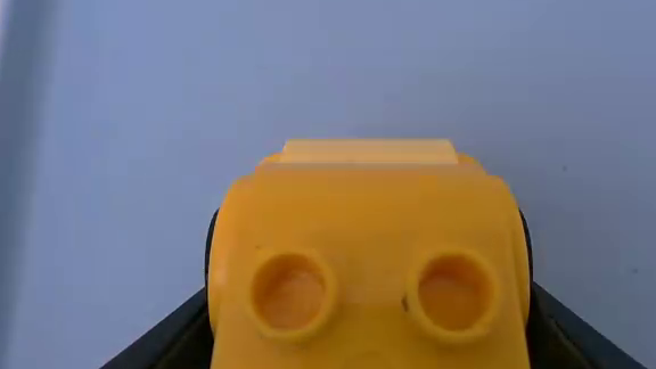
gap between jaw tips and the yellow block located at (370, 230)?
Something like 0.034 meters.
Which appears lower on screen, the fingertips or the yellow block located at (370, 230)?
The fingertips are lower in the frame.
